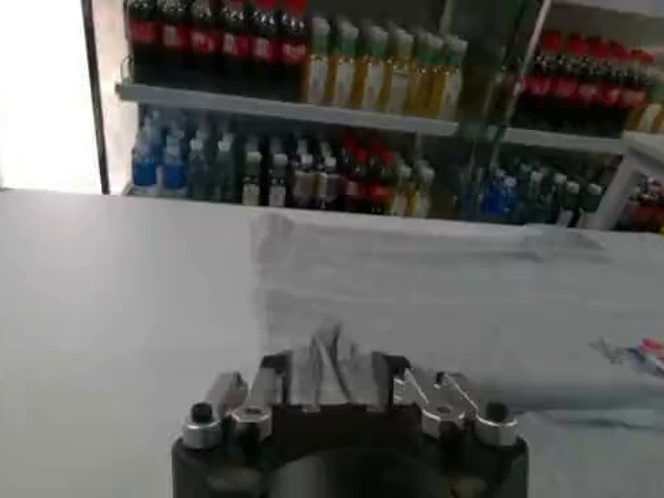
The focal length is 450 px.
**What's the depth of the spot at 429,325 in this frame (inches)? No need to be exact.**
14 in

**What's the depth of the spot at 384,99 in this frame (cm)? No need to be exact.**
120 cm

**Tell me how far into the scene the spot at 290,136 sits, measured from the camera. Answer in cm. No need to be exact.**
138 cm

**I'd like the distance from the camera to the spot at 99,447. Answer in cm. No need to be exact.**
22 cm

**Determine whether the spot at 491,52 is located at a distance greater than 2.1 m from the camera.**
No

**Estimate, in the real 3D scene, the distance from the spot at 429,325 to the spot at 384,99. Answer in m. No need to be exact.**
0.96 m

